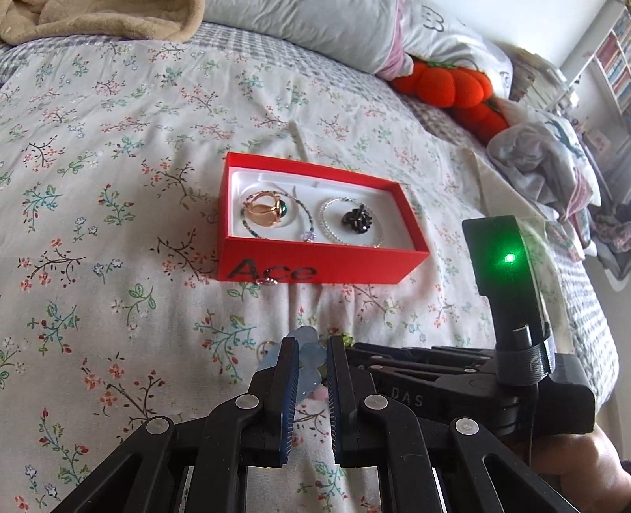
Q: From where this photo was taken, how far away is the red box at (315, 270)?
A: The depth is 236 millimetres.
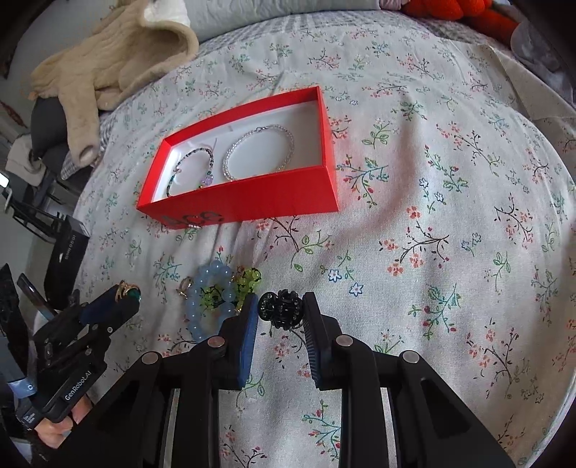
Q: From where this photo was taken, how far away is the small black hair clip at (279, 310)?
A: The depth is 111 millimetres.
